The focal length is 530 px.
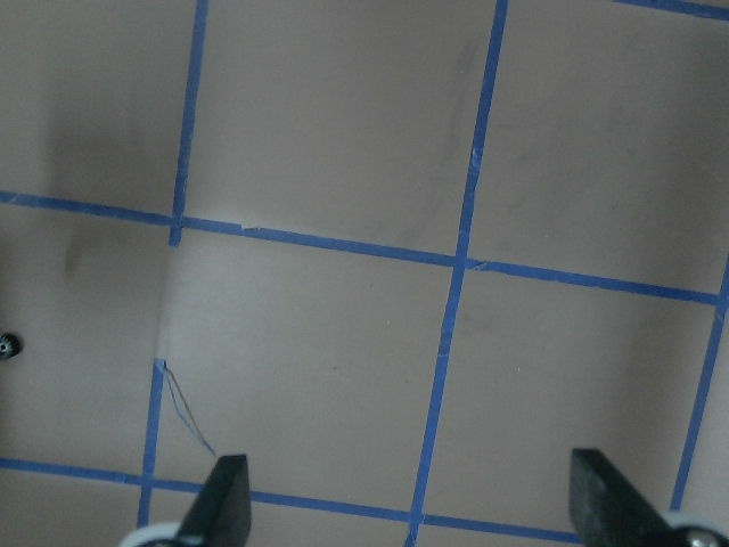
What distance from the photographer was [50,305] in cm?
46.0

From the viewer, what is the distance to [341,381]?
473 millimetres

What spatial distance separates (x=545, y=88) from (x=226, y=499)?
0.425 metres

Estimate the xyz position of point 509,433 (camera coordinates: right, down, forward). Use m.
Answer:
(0.130, 0.145, 0.481)

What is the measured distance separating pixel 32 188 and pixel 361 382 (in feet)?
1.075

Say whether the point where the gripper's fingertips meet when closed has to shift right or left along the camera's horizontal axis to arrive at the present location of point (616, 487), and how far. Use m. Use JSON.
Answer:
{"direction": "right", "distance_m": 0.046}

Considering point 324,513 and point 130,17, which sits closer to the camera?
point 130,17

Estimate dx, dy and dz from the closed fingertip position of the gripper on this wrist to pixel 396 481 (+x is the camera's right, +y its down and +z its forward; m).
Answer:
(0.016, 0.133, 0.324)

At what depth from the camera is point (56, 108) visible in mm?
441

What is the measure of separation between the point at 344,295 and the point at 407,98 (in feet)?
0.576

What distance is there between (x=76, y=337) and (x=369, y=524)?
0.312 m

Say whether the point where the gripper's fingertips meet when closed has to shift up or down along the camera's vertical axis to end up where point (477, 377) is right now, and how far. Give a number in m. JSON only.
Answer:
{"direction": "down", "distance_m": 0.036}

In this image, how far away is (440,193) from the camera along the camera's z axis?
1.491 ft

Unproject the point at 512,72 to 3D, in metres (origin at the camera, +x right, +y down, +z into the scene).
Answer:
(0.121, -0.168, 0.443)

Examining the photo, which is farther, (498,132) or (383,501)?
(383,501)

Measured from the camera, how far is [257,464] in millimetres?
481

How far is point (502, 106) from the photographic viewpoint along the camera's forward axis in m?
0.447

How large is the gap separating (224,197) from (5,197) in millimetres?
187

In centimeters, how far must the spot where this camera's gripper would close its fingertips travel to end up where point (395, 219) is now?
31.4

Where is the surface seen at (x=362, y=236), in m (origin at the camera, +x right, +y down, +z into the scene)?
(-0.004, -0.032, 0.458)

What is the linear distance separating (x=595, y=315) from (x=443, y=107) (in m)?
0.225

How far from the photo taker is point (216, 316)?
0.464 metres

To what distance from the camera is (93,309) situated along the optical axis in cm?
46.1

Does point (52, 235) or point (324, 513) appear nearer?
point (52, 235)

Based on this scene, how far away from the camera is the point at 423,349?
0.470 metres
